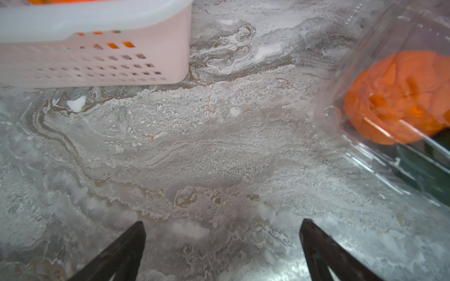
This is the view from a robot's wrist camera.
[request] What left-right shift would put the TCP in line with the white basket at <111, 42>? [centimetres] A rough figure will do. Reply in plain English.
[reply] The side-to-side move that centers the gripper on the white basket at <111, 42> is 7 cm left.
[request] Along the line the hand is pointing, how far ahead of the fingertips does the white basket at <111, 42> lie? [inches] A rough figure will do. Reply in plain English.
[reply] Depth-wise, along the approach, the white basket at <111, 42> lies in front of the fingers by 2 in.
